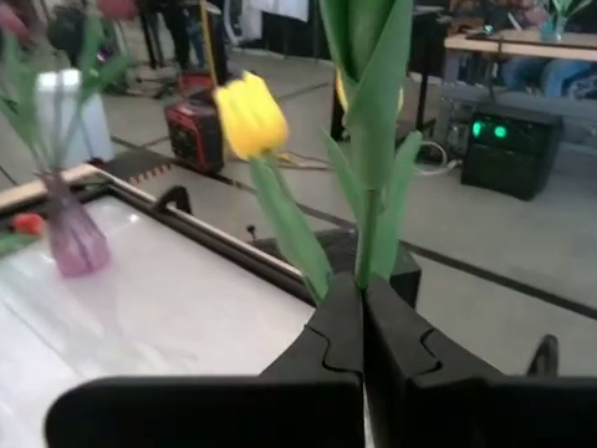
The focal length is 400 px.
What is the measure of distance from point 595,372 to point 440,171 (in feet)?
5.621

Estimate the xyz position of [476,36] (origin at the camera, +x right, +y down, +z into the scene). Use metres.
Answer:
(1.198, -1.255, 2.607)

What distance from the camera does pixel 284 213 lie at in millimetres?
213

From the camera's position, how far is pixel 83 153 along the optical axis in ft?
9.737

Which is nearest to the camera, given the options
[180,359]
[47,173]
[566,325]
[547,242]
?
[180,359]

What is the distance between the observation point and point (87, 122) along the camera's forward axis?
2.919 meters

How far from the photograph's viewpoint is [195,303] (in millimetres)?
510

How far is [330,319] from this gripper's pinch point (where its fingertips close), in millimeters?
34

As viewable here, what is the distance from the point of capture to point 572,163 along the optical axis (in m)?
2.708

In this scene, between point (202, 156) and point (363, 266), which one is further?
point (202, 156)

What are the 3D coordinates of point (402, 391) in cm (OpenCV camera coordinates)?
(1.6, 2.6, 6.2)

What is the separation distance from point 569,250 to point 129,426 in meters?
2.359

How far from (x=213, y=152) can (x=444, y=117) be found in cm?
173.9

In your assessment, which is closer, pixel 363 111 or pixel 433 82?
pixel 363 111

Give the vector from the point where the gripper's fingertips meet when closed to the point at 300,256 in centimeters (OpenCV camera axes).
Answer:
(-1.6, -0.1, 10.8)

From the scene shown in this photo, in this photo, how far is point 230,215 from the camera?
233.2cm

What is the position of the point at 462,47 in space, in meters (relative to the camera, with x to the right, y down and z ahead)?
(1.058, -1.136, 2.519)

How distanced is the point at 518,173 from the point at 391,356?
2744 millimetres

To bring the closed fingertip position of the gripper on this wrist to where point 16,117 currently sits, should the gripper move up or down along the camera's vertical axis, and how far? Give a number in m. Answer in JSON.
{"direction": "up", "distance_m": 0.135}

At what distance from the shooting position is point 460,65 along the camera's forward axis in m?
2.750

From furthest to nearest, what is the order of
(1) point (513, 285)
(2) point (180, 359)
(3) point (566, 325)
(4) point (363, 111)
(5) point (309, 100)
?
(5) point (309, 100)
(1) point (513, 285)
(3) point (566, 325)
(2) point (180, 359)
(4) point (363, 111)

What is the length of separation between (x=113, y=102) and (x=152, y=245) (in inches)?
173.21

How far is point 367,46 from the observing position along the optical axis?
0.275ft

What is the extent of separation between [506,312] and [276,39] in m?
4.672

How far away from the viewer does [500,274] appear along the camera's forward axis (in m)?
1.809

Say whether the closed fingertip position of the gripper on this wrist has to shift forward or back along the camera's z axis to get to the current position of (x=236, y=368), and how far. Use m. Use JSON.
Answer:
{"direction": "forward", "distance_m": 0.311}
